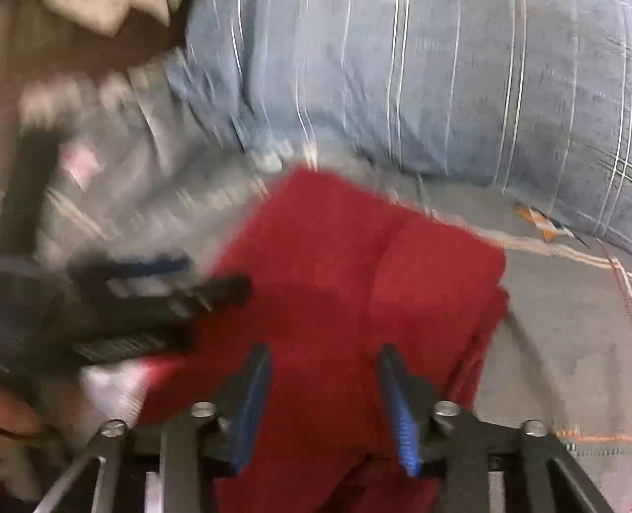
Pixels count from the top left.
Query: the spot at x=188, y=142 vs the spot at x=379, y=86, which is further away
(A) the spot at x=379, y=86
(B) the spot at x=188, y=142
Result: B
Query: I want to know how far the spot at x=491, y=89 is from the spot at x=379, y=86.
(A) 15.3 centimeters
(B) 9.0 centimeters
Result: A
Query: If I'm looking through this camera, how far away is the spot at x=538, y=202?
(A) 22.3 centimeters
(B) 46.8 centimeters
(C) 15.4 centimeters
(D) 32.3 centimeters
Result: D
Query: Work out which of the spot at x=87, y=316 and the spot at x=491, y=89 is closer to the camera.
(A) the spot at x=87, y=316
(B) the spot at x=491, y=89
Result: A
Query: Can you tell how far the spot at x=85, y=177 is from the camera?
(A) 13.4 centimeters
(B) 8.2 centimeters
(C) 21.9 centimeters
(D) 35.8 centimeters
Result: D
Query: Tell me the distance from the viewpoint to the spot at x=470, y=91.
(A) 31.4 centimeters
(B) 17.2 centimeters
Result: A
